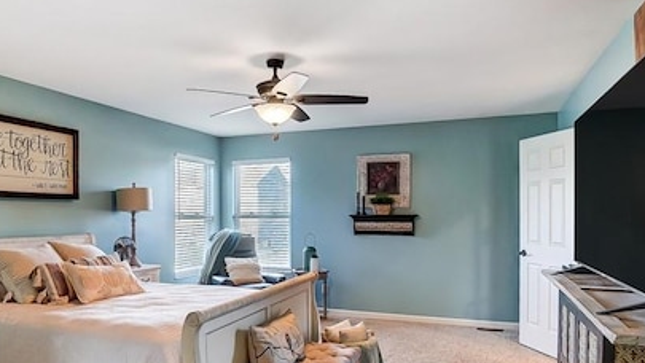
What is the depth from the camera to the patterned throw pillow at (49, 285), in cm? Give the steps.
Opposite edges: (33, 283), (69, 284)
True span across the view: about 24.2 cm
Span in pixels = sqrt((69 - 33)^2 + (284 - 283)^2) = 36 px
Focal length: about 450 px
Depth = focal length * true span / span in pixels = 450 * 24.2 / 36 = 302.5 cm
